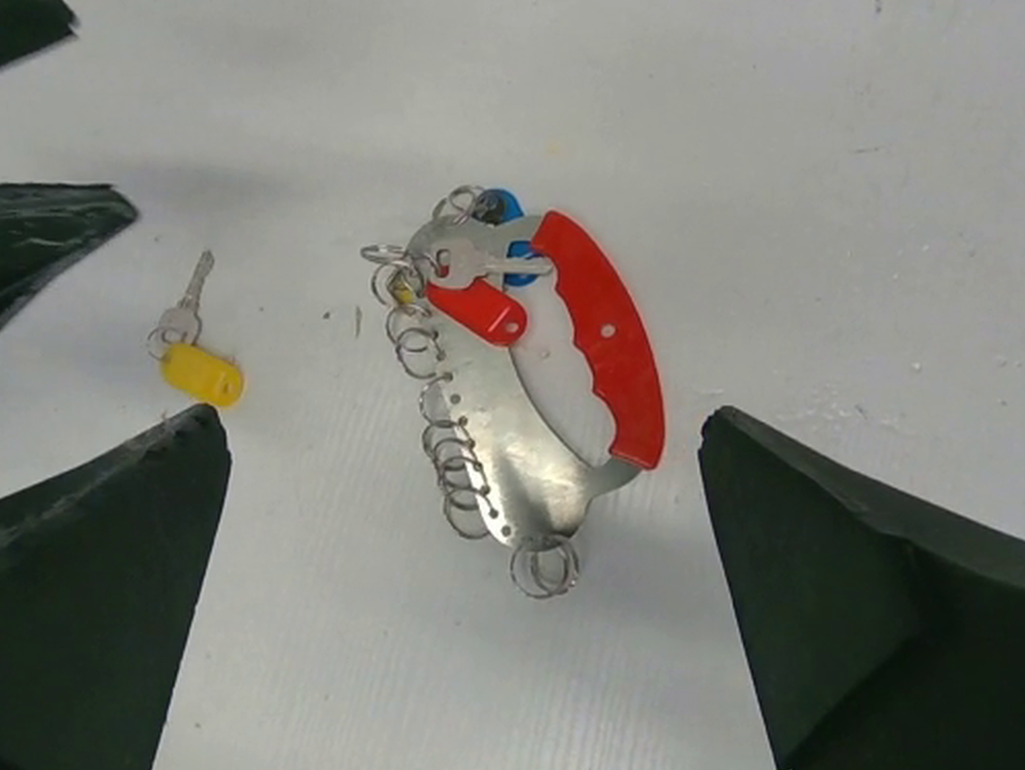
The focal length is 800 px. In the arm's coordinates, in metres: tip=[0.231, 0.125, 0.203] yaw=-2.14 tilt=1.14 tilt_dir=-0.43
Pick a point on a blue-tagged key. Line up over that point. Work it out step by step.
Blue-tagged key: at (495, 208)
Spot straight below the gripper: (600, 478)
Error right in the image ~ -0.043 m
Error up in the image ~ 0.122 m
Image right, in the arm's axes = (cos(yaw), sin(yaw)) = (cos(-2.14), sin(-2.14)) = (-0.539, -0.842)
Image up, in the arm's axes = (-sin(yaw), cos(yaw)) = (0.842, -0.539)
Move = error right * image right + error up * image up = -0.043 * (-0.539, -0.842) + 0.122 * (0.842, -0.539) = (0.126, -0.030) m
Target = tip + move = (0.231, 0.125) + (0.126, -0.030) = (0.357, 0.095) m
Distance to move = sqrt(0.126**2 + (-0.030)**2) = 0.130 m
Already lined up (within 0.02 m)? 0.130 >= 0.02, so no
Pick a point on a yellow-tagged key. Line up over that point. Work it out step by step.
Yellow-tagged key: at (206, 375)
Spot straight below the gripper: (600, 478)
Error right in the image ~ -0.186 m
Error up in the image ~ 0.051 m
Image right, in the arm's axes = (cos(yaw), sin(yaw)) = (cos(-2.14), sin(-2.14)) = (-0.539, -0.842)
Image up, in the arm's axes = (-sin(yaw), cos(yaw)) = (0.842, -0.539)
Move = error right * image right + error up * image up = -0.186 * (-0.539, -0.842) + 0.051 * (0.842, -0.539) = (0.143, 0.129) m
Target = tip + move = (0.231, 0.125) + (0.143, 0.129) = (0.374, 0.254) m
Distance to move = sqrt(0.143**2 + 0.129**2) = 0.193 m
Already lined up (within 0.02 m)? 0.193 >= 0.02, so no
